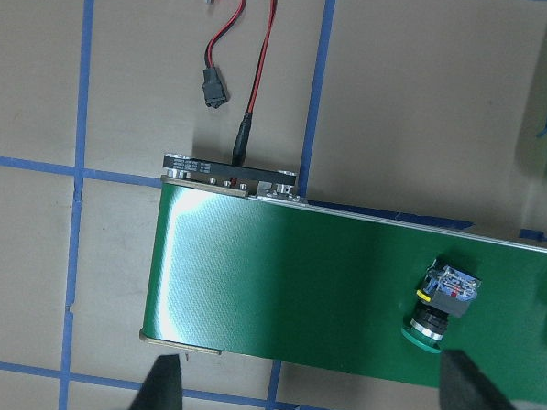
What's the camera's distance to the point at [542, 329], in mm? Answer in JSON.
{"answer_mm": 400}
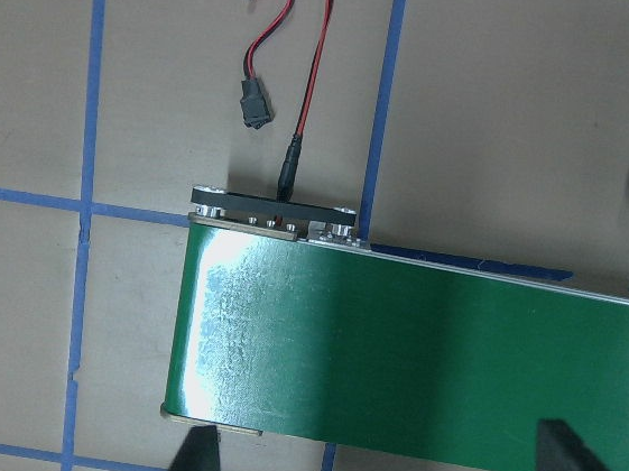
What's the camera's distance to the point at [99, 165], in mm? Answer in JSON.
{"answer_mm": 451}
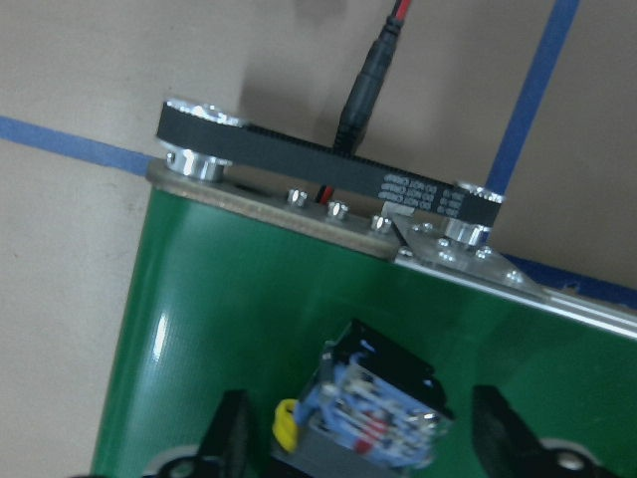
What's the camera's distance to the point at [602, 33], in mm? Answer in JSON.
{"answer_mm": 192}
